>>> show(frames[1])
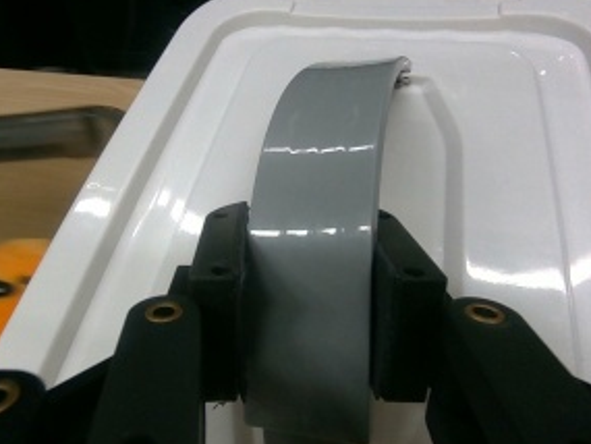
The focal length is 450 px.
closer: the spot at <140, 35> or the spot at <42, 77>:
the spot at <42, 77>
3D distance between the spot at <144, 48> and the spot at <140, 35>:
0.05 meters
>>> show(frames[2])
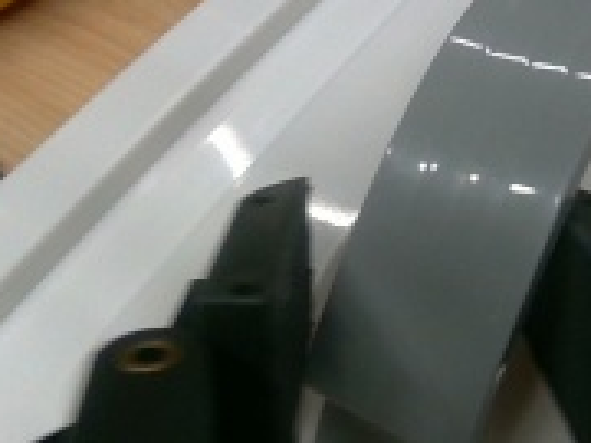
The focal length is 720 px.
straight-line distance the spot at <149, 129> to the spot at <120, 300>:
0.04 meters
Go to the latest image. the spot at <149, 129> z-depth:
0.15 meters
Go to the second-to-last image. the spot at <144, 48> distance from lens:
1.62 meters
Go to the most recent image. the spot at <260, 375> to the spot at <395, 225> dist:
0.03 meters
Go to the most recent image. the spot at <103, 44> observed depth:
0.34 meters
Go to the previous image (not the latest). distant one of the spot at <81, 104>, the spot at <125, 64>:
the spot at <125, 64>
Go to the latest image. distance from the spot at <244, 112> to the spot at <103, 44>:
0.21 meters
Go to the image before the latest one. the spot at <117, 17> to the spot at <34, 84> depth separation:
0.99 meters
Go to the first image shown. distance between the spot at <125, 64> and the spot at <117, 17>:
0.17 meters
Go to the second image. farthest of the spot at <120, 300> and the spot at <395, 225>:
the spot at <120, 300>
